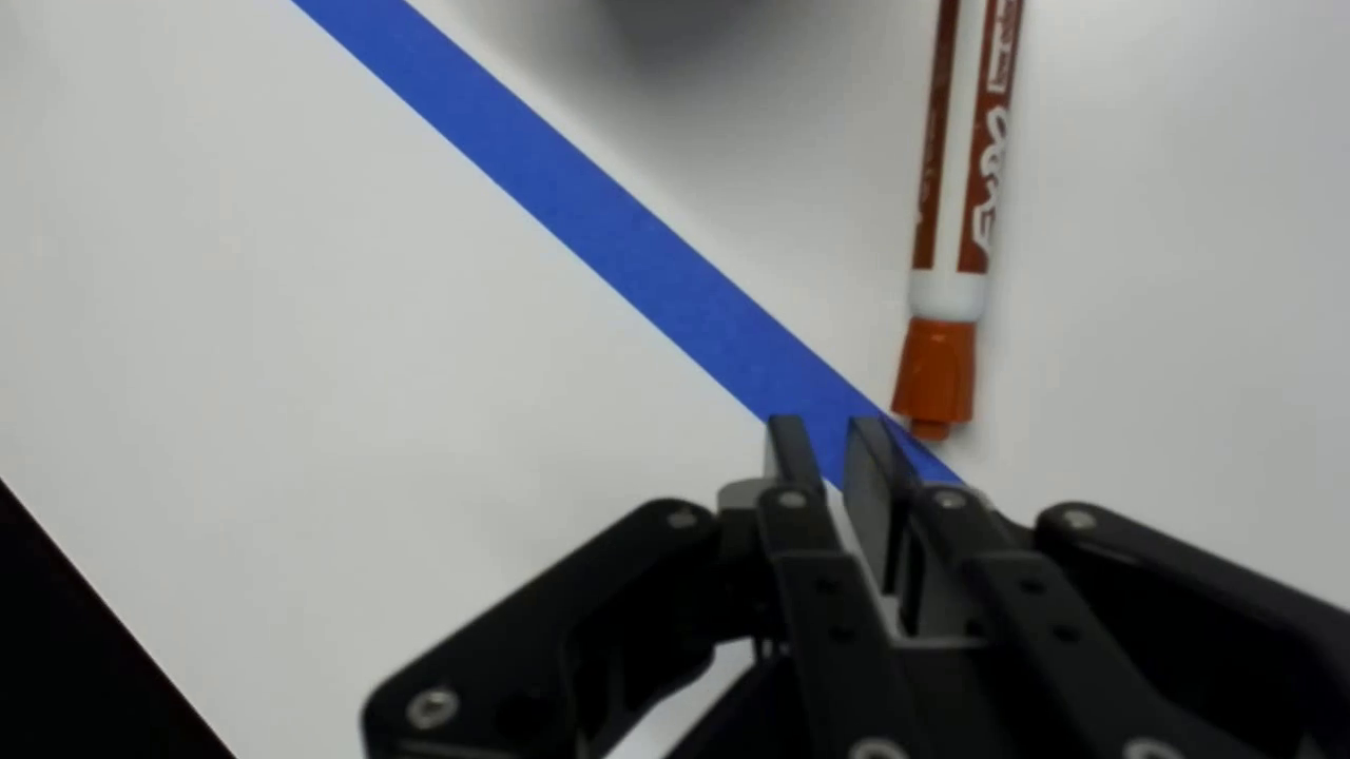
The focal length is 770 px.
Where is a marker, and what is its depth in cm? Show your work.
Position in the image: (963, 66)
Edges: (919, 213), (994, 222)
Span in pixels = √((994 − 919)² + (222 − 213)²) = 76 px
Actual span ≈ 1.7 cm
Distance = focal length × actual span / span in pixels = 770 × 1.7 / 76 = 17.2 cm
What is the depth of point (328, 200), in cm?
25.3
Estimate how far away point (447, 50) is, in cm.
23.1
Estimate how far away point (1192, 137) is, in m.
0.171
